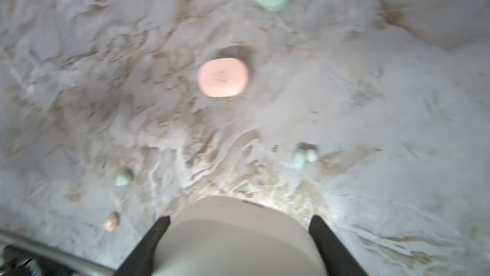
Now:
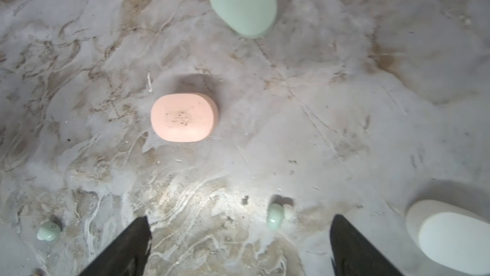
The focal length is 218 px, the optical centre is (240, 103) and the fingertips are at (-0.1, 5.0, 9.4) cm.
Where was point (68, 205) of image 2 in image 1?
[138, 159]
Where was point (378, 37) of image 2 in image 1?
out of view
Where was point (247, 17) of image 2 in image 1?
out of view
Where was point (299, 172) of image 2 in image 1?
[321, 121]
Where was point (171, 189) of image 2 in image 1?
[214, 142]
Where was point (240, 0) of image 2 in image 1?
out of view
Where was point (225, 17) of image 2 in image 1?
out of view
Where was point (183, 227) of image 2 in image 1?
[224, 173]
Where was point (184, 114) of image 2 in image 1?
[223, 74]
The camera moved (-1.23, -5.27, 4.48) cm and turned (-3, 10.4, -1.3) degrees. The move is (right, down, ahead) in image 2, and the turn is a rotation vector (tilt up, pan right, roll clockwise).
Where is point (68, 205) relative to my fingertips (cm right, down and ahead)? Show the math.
Same point in image 1: (138, 159)
Lens distortion: small
Without the rotation = (138, 159) rotated by (3, -10.4, 1.3) degrees = (85, 149)
Shift in y = 149 - 205 = -56 px
Pixels from centre = 149 - 103 = 46 px
Depth = (focal length * move down - pixels from centre * move ahead) / shift = (218 * (-5.27) - 46 * 4.48) / (-56) = (-1148.86 - 206.08) / (-56) = -1354.94 / (-56) = 24.2 cm
Right of the camera ≈ -19.0 cm
Down from the camera ≈ 10.7 cm
From the fingertips = (right, down, depth) - fingertips = (-19.0, 10.7, 24.2) - (-0.1, 5.0, 9.4) = (-18.9, 5.7, 14.8) cm
If I closed now, would that point be between the fingertips? no
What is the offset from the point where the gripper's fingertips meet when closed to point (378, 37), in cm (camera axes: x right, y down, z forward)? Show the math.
Same point in image 1: out of view, so can't triangulate
Depth ≈ 18.1 cm
Right of the camera ≈ 11.6 cm
Down from the camera ≈ -5.1 cm
From the fingertips = (right, down, depth) - fingertips = (11.6, -5.1, 18.1) - (-0.1, 5.0, 9.4) = (11.7, -10.1, 8.7) cm
If I closed now, would that point be between the fingertips? no
